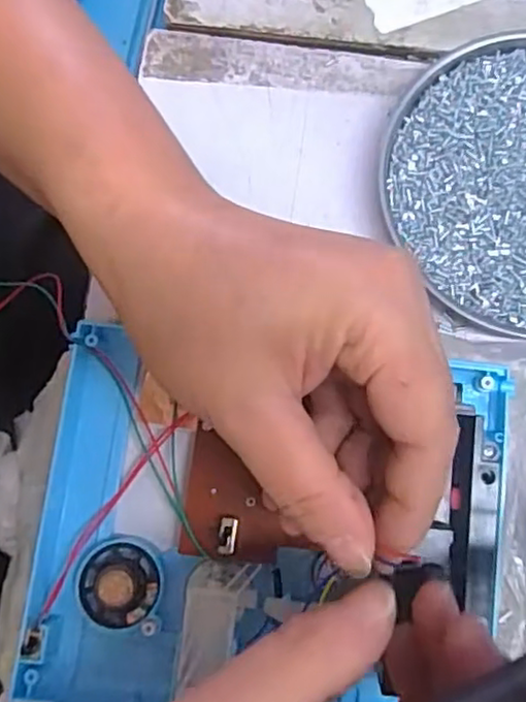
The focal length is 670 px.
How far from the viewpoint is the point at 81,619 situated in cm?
25.3

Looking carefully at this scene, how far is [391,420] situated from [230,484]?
3.60 inches

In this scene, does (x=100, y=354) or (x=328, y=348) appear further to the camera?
(x=100, y=354)

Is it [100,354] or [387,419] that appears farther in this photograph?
[100,354]

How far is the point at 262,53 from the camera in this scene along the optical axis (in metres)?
0.32

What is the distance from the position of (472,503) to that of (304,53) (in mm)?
225

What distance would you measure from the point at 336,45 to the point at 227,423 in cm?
21.6

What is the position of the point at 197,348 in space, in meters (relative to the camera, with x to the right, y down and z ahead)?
(-0.017, -0.001, 0.185)

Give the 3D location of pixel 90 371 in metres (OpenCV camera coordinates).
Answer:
(-0.064, 0.007, 0.265)

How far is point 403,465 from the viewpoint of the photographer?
18.0cm

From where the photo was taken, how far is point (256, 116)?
32.3 centimetres

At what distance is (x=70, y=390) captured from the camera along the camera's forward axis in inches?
10.42

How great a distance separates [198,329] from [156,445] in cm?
9.0

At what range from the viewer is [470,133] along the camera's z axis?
29.0 cm

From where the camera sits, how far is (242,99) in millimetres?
324

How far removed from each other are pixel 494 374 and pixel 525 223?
82mm

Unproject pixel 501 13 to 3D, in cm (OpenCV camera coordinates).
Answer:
(11.5, -16.3, 30.4)

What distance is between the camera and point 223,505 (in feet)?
0.82

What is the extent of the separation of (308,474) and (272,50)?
0.753ft

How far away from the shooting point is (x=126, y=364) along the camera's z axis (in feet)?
0.87
